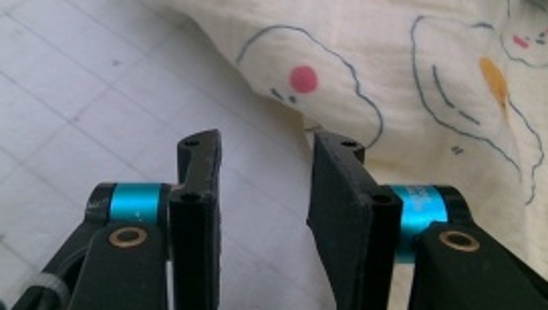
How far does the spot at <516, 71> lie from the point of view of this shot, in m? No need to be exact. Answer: The camera is 0.21 m from the spot at <516, 71>.
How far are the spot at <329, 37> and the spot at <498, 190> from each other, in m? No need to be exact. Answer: Around 0.07 m, point to point.
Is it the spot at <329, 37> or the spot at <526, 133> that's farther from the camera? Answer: My answer is the spot at <526, 133>.
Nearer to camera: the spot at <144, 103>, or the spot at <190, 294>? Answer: Looks like the spot at <190, 294>.
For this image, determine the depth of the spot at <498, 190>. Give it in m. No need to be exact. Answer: Its depth is about 0.13 m.
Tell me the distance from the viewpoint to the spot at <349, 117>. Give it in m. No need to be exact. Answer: I'd estimate 0.13 m.
